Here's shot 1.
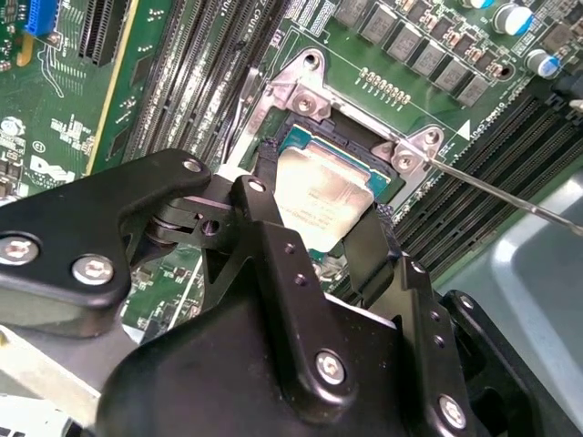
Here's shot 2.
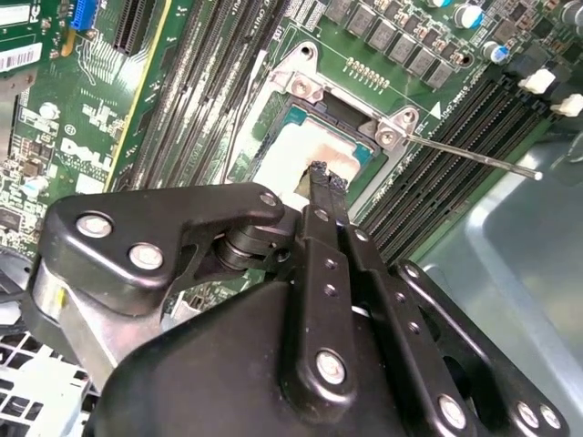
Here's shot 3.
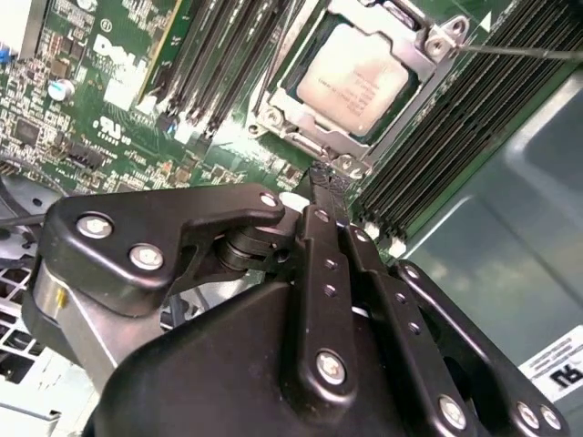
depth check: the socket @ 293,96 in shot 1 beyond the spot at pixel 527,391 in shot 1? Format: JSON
{"value": true}

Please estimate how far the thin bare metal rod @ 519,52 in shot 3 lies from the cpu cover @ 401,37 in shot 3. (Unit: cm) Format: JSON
{"value_cm": 6.0}

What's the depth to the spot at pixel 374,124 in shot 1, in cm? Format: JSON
{"value_cm": 13.6}

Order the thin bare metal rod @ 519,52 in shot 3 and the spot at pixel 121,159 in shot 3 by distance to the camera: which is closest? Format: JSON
{"value": "thin bare metal rod @ 519,52 in shot 3"}

